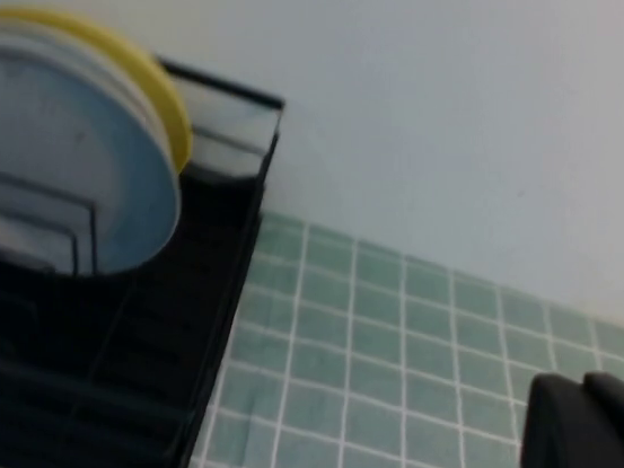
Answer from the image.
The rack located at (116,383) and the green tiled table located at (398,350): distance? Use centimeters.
23.9
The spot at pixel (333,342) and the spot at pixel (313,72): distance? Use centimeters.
22.2
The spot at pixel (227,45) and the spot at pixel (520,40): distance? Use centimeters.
22.0
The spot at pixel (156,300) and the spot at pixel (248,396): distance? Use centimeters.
10.5
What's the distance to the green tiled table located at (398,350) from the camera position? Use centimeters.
58.8
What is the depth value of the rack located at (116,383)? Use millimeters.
477
